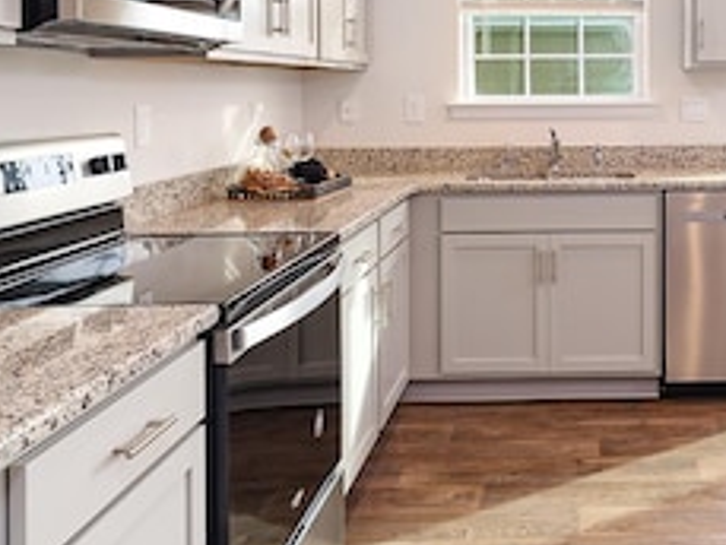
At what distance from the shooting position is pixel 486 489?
3.12m

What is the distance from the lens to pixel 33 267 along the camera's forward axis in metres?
2.14

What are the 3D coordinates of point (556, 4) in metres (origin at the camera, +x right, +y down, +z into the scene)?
(0.88, -1.22, 4.41)

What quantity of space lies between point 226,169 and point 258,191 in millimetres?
259

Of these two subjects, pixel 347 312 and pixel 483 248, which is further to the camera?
pixel 483 248

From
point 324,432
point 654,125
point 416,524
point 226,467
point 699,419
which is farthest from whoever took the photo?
point 654,125

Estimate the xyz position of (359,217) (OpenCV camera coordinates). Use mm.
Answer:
(3, -162, 2918)

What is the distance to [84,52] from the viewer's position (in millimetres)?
2603

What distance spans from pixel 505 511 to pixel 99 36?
1715 mm

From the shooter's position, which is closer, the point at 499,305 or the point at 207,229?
the point at 207,229

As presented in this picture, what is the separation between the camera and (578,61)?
4462 mm

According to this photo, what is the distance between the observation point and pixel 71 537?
128 cm

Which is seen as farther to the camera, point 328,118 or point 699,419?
point 328,118

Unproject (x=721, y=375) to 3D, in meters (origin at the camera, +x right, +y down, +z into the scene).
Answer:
(1.42, 0.41, 3.84)

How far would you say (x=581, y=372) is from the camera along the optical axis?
394 cm

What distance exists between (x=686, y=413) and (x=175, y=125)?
2115mm

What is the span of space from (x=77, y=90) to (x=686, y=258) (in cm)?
232

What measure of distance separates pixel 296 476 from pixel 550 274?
1.98 metres

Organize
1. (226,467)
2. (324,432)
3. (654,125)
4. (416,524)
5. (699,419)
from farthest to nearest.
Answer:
(654,125) > (699,419) > (416,524) > (324,432) > (226,467)

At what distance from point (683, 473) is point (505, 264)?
1139mm

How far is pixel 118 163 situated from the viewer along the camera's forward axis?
263 centimetres

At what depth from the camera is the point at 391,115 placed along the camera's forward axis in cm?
456

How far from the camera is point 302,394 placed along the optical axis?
219 centimetres
